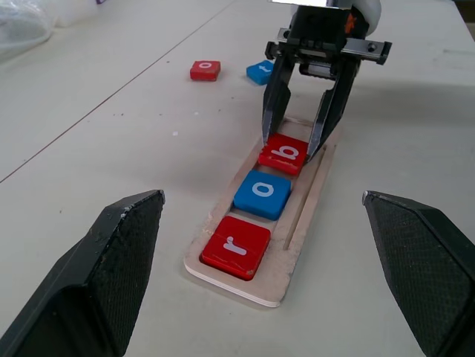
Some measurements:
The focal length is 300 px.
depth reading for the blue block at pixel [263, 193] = 7.7 inches.
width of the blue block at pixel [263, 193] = 1.3 inches.
